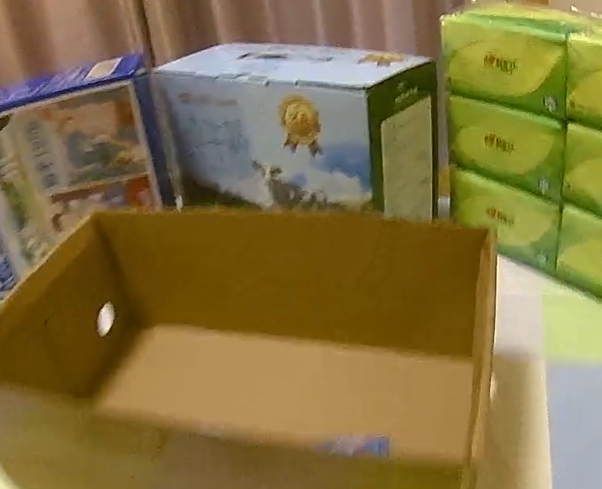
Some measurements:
nearer to lens (the surface at (531, 39) / the surface at (443, 145)): The surface at (531, 39).
farther from viewpoint the surface at (149, 199) vs the surface at (397, 323): The surface at (149, 199).
estimated depth of the surface at (378, 12): 136.6 centimetres.
dist the surface at (149, 199) to the surface at (378, 12): 98.8 centimetres.
distance the surface at (6, 72) to the surface at (357, 27): 101.9 centimetres.
range to the surface at (357, 27): 141.4 centimetres.
depth at the surface at (6, 72): 160.5 centimetres.
